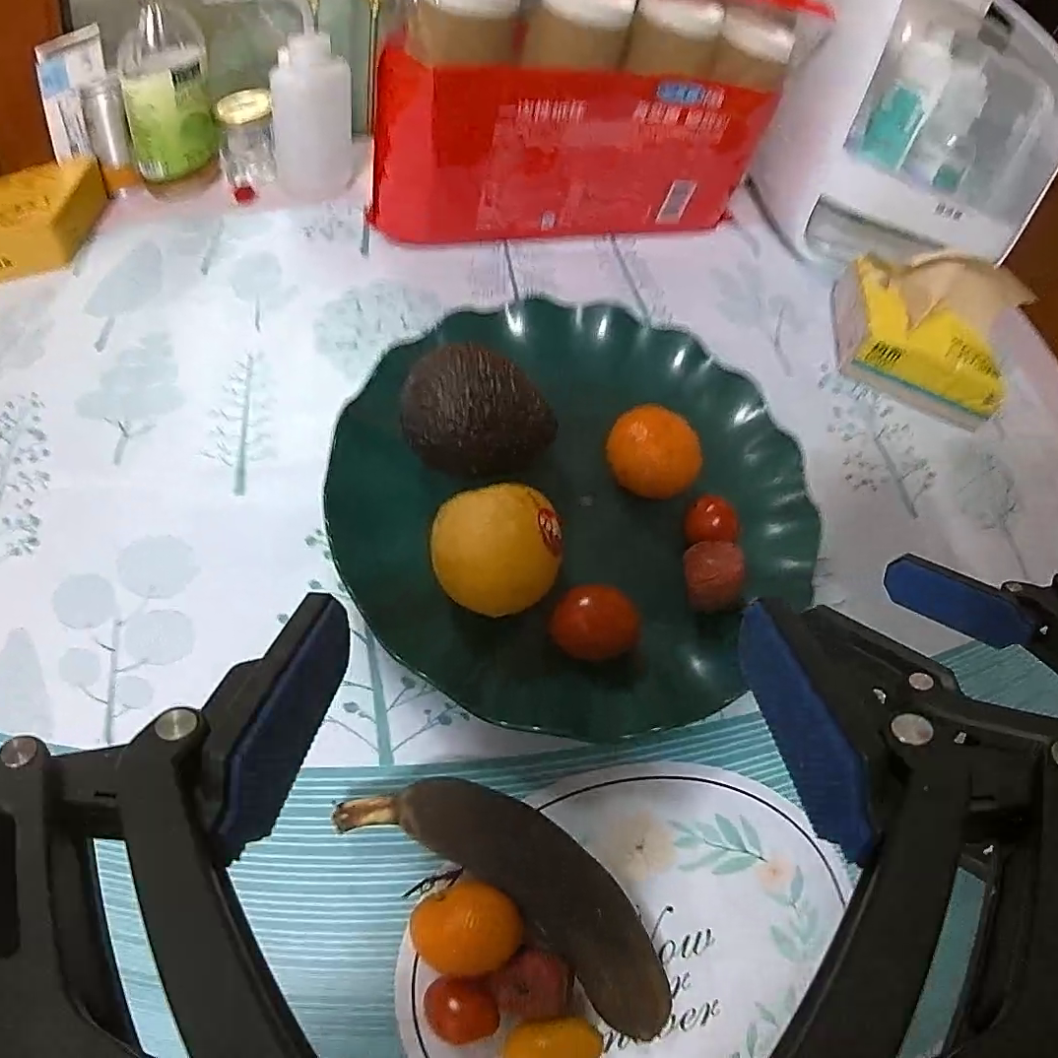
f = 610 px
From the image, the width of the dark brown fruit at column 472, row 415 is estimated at 0.06m.
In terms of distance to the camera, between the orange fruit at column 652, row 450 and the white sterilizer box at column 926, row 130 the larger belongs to the white sterilizer box.
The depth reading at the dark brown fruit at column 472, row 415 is 0.25m.
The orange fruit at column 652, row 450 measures 0.05m across.
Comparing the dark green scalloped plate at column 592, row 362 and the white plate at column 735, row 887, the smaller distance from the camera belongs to the white plate.
